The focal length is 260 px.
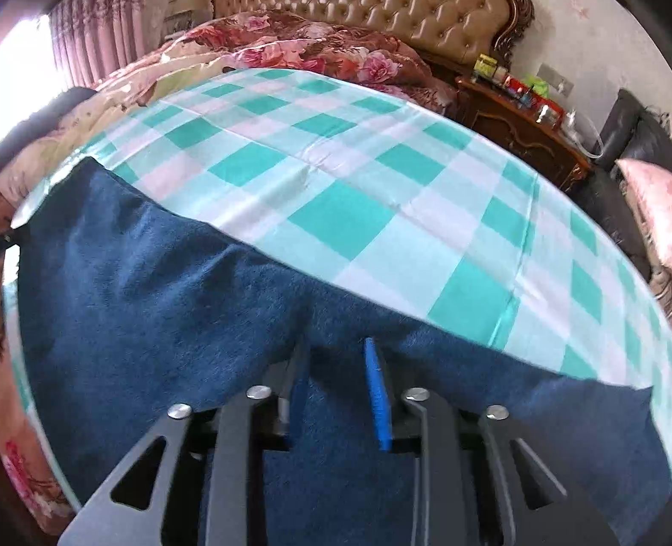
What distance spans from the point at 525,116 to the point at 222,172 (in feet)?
3.00

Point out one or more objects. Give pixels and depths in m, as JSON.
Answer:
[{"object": "pants", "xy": [145, 286], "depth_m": 0.138}]

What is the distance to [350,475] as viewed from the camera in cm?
9.2

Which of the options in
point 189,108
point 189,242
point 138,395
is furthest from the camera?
point 189,108

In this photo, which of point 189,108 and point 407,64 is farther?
point 407,64

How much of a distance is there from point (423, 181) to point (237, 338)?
0.649 feet

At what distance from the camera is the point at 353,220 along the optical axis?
0.597ft

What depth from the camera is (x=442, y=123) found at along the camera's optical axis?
30.7 cm

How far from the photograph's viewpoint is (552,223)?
0.22 metres

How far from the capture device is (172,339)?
0.402 feet

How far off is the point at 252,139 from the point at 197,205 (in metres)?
0.11

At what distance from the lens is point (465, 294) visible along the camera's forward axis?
0.16m

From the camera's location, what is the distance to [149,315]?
0.421 feet

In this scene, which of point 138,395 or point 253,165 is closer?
point 138,395

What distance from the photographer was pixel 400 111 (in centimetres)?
31.1

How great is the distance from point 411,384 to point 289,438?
44 millimetres

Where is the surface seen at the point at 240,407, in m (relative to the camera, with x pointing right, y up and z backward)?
(-0.028, -0.040, -0.067)

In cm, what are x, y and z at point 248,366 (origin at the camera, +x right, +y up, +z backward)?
(-4.2, -4.5, -11.7)
